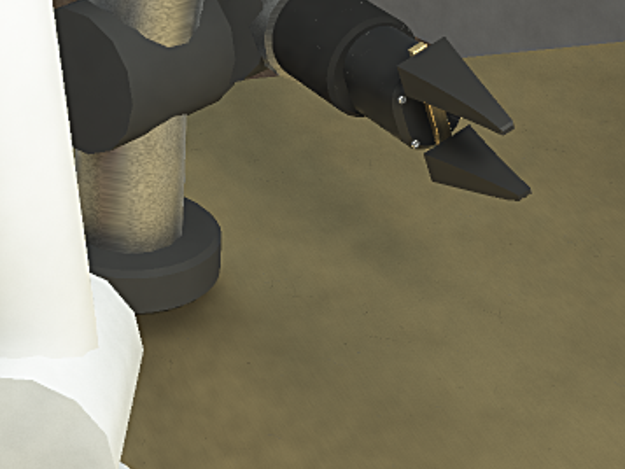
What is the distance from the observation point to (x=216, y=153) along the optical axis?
4.917 ft

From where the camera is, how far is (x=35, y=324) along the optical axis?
928mm

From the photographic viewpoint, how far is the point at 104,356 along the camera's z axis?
3.194ft

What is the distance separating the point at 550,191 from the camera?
1477 mm

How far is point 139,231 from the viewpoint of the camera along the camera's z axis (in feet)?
4.18
